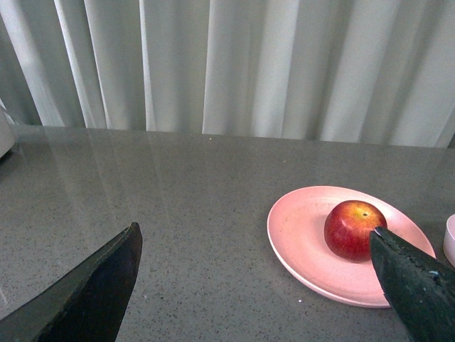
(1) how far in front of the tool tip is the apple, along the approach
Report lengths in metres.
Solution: 0.205
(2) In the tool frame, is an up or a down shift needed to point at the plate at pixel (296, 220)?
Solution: down
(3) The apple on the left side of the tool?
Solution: No.
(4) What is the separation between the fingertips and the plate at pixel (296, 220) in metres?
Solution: 0.369
